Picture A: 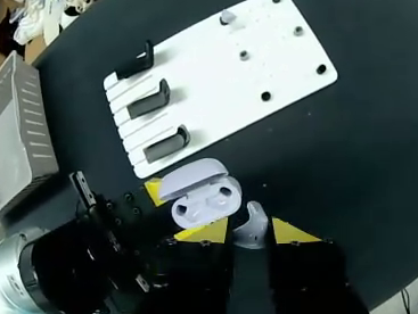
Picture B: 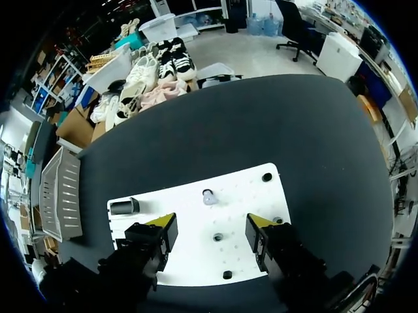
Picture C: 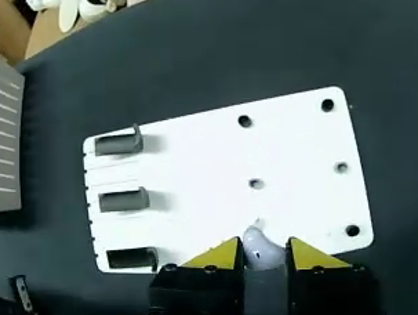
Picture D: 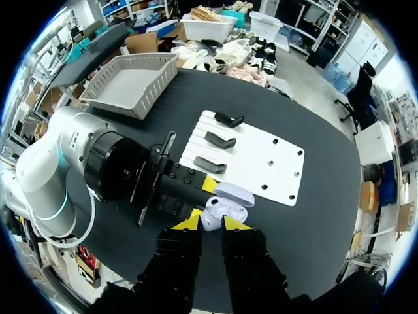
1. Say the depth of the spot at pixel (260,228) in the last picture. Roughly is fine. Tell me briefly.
That's 281 millimeters.
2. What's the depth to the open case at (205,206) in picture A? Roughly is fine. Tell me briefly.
That's 159 millimeters.
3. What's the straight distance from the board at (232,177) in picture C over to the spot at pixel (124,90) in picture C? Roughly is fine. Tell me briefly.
Roughly 170 millimeters.
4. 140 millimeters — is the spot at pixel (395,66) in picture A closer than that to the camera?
No
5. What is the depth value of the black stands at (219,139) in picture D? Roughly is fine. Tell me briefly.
298 millimeters.
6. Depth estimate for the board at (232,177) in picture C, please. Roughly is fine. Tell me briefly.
I'd estimate 277 millimeters.
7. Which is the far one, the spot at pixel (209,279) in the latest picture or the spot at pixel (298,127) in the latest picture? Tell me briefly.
It's the spot at pixel (298,127) in the latest picture.
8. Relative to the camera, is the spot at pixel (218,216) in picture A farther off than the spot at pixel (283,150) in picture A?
No
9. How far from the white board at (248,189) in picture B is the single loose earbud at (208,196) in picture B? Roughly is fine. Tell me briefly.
59 millimeters
